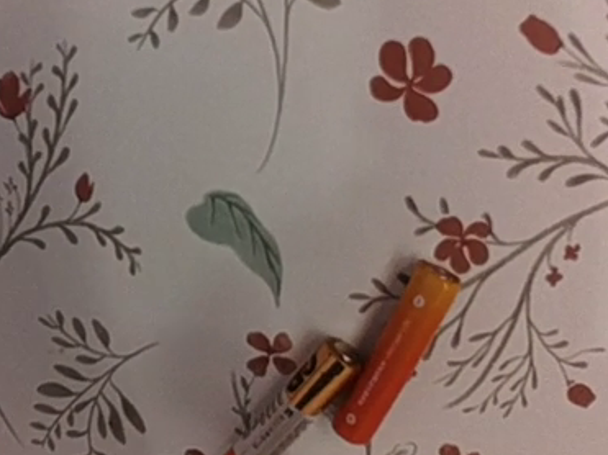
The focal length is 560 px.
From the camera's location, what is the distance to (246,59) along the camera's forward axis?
0.112 metres

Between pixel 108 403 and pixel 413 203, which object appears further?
pixel 108 403

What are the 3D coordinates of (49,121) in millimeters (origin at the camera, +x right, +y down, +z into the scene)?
(-59, -24, 120)

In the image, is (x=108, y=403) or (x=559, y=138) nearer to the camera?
(x=559, y=138)

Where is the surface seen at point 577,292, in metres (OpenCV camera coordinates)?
(0.061, 0.015, 0.115)

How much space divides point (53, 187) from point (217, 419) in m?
0.069

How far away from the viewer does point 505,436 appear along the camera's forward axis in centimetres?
12.5

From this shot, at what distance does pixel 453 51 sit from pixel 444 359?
0.067m

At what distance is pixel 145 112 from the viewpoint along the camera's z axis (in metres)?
0.117

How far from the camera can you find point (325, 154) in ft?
0.375

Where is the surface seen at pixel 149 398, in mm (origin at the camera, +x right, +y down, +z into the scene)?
(-38, 44, 133)

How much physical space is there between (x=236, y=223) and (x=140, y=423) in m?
0.061

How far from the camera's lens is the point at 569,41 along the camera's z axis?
10.3 centimetres

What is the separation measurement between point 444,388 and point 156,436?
0.242 feet

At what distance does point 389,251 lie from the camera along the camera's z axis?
0.117 meters

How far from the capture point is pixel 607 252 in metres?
0.112

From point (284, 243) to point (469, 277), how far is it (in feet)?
0.133

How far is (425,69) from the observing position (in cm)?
10.8

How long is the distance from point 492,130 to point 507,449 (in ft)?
0.253

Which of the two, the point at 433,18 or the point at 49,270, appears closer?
the point at 433,18

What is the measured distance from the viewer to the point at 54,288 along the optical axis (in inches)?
5.11
